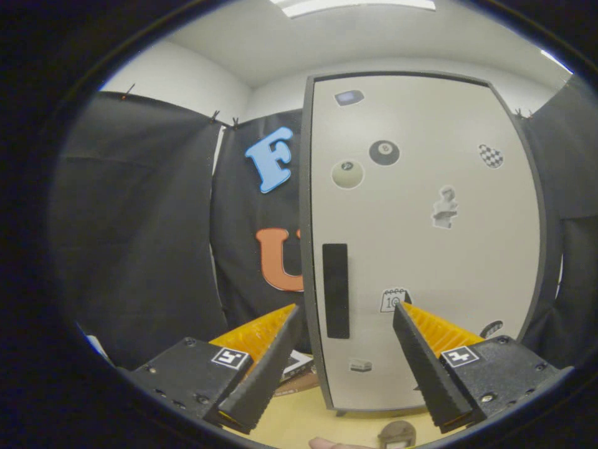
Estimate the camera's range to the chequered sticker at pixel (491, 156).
17.9cm

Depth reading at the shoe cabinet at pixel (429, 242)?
21.9cm

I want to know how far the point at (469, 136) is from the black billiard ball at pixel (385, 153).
14.2cm

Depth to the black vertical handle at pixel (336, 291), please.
26.3cm

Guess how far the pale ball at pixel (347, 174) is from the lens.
26.9cm

